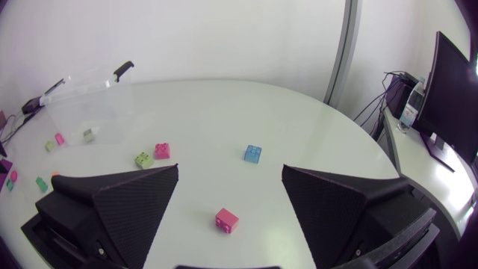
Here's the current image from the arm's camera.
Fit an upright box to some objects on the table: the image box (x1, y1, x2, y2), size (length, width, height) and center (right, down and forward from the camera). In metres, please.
- blue toy brick: [244, 145, 261, 164]; [0.031, 0.029, 0.020]; [0.031, 0.046, 0.374] m

